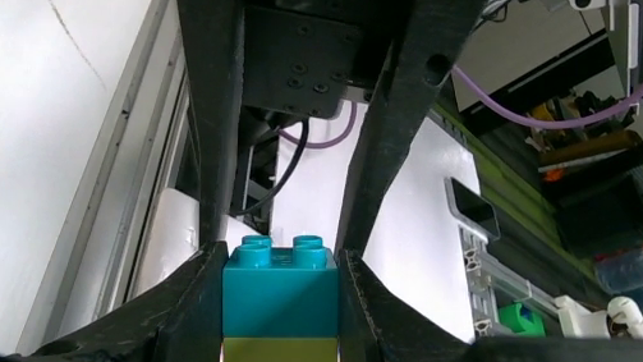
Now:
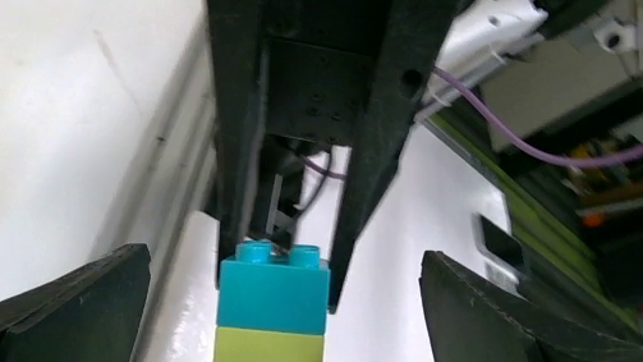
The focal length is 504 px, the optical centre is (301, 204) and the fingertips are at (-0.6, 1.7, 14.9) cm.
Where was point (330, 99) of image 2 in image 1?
[313, 70]
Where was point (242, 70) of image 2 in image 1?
[217, 45]
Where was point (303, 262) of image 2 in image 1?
[309, 262]
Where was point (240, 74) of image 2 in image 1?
[216, 49]
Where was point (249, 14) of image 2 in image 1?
out of view
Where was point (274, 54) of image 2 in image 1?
[249, 23]
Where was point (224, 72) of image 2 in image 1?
[198, 48]
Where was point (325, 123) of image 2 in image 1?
[306, 95]
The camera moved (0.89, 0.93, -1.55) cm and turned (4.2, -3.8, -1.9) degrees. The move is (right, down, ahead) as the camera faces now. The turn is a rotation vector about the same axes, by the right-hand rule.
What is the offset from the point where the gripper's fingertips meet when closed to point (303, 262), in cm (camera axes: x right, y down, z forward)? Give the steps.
In image 1: (309, 262)
Lens distortion: small
Without the rotation = (309, 262) rotated by (-4.2, 3.8, 1.9) degrees = (340, 301)
Parallax in y = 301 - 262 = 39 px
Pixels from centre = 301 - 204 = 97 px
Depth = (focal length * move down - pixels from centre * move ahead) / parallax = (504 * 0.93 - 97 * (-1.55)) / 39 = (468.72 - (-150.35)) / 39 = 619.07 / 39 = 15.9 cm
Right of the camera = (x - centre x) * depth / focal length = (303 - 301) * 15.9 / 504 = 0.1 cm
Down from the camera = (y - centre y) * depth / focal length = (262 - 204) * 15.9 / 504 = 1.8 cm
From the fingertips = (right, down, depth) - fingertips = (0.1, 1.8, 15.9) - (-0.6, 1.7, 14.9) = (0.7, 0.1, 1.0) cm
Between the fingers? yes
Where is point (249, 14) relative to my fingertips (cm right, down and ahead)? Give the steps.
In image 1: out of view, so can't triangulate
Depth ~ 15.3 cm
Right of the camera = (x - centre x) * depth / focal length = (249 - 301) * 15.3 / 504 = -1.6 cm
Down from the camera = (y - centre y) * depth / focal length = (14 - 204) * 15.3 / 504 = -5.8 cm
From the fingertips = (right, down, depth) - fingertips = (-1.6, -5.8, 15.3) - (-0.6, 1.7, 14.9) = (-1.0, -7.5, 0.4) cm
Between the fingers? no
